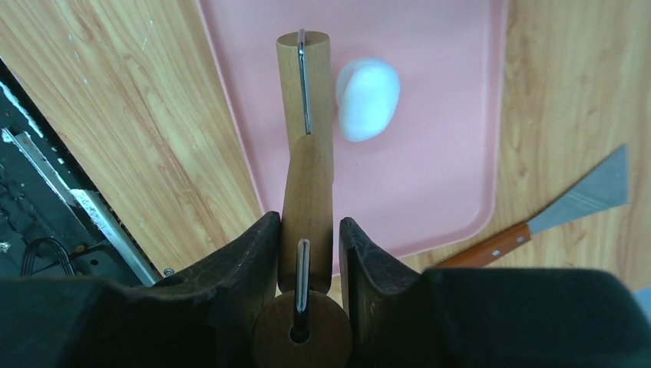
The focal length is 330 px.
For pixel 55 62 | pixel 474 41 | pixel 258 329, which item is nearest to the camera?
pixel 258 329

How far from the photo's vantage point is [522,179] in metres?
0.337

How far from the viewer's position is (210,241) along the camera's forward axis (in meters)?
0.301

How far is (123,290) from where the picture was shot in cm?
4.1

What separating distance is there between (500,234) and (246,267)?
34.5 centimetres

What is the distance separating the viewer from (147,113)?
24.6 cm

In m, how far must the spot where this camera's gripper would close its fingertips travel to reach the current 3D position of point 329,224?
0.016

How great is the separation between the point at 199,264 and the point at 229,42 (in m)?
0.192

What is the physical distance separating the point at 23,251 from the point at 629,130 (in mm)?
575

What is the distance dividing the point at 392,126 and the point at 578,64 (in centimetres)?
18.0

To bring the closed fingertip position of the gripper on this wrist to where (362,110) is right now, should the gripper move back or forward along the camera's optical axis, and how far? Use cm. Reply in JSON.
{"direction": "forward", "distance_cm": 10.7}

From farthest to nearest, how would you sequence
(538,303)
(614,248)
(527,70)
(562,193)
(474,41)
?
1. (614,248)
2. (562,193)
3. (527,70)
4. (474,41)
5. (538,303)

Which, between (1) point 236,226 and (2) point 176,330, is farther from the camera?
(1) point 236,226

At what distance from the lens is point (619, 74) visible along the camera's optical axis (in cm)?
30.5

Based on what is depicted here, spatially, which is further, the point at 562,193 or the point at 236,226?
the point at 562,193

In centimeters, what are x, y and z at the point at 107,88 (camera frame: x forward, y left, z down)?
(23.4, 15.4, -6.7)

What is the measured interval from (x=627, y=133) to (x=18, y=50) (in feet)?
1.741

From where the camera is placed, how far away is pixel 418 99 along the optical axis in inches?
10.96

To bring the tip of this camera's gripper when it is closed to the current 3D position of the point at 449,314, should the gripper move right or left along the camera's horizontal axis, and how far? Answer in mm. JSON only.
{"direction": "right", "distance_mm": 19}

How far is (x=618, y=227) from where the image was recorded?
39.3cm

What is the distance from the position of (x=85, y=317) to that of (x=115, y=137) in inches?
10.02

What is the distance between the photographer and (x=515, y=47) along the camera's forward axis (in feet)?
0.906

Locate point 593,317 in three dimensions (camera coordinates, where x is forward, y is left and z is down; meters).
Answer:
(0.031, -0.026, 0.013)

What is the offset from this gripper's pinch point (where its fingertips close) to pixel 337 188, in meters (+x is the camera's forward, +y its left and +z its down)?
(0.151, -0.020, -0.012)

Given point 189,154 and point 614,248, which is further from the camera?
point 614,248

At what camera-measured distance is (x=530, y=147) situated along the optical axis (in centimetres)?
32.2

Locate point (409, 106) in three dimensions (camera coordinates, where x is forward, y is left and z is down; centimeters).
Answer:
(27.9, -7.4, -6.5)
